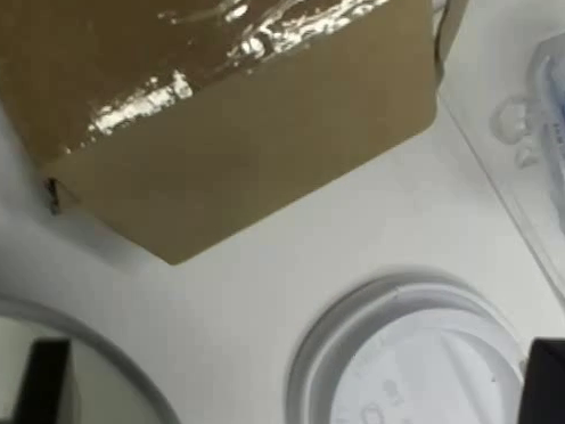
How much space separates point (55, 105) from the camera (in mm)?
221

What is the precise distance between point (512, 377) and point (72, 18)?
0.606ft

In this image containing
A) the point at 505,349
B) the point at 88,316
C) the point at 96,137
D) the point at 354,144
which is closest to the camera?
the point at 96,137

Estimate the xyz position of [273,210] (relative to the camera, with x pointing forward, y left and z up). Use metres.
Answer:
(0.244, 0.003, 0.000)

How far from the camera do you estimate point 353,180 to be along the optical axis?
299mm

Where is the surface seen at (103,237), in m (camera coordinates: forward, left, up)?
(0.271, 0.059, -0.008)

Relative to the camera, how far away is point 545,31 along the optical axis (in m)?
0.32

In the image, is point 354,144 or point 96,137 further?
point 354,144

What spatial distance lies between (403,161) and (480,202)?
3.2 cm

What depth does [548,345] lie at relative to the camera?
16.0 centimetres

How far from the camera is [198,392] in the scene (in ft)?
0.92

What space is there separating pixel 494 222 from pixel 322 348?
0.08 meters

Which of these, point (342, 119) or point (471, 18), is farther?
point (471, 18)

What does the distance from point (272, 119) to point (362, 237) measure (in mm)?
79

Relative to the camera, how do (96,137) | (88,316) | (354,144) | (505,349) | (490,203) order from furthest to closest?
(490,203) > (505,349) > (88,316) > (354,144) > (96,137)

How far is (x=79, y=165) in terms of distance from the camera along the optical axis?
0.731 feet

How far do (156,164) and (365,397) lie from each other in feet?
0.35

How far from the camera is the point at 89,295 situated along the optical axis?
269 millimetres

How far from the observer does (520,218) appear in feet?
1.04

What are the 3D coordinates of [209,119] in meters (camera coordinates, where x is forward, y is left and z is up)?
(0.230, 0.020, 0.025)

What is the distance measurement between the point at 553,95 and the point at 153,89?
15.2cm

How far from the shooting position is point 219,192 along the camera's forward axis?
0.24 meters

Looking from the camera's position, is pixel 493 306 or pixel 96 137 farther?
pixel 493 306
